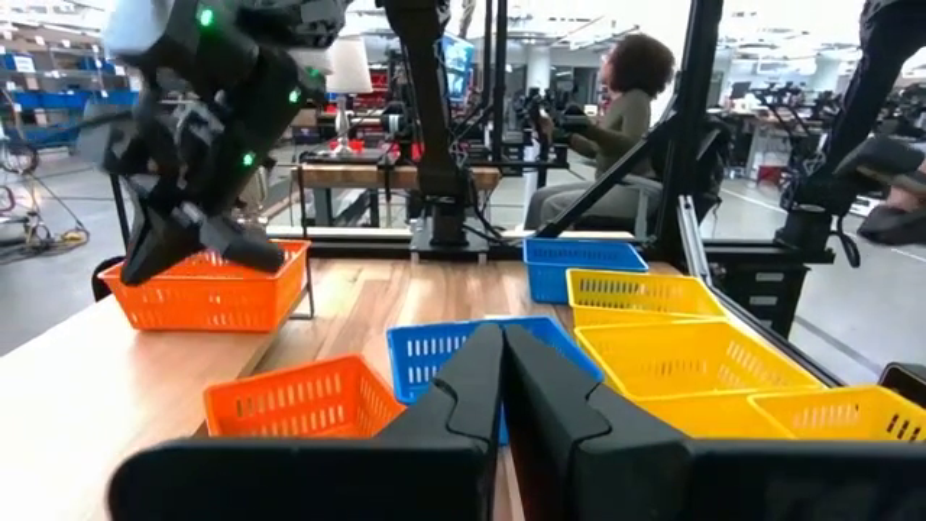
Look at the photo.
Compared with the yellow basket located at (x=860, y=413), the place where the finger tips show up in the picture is higher.
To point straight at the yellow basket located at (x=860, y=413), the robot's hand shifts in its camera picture down.
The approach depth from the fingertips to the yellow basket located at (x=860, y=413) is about 7.7 inches.
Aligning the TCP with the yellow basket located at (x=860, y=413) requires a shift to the right.
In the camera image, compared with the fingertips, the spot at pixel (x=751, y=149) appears higher.
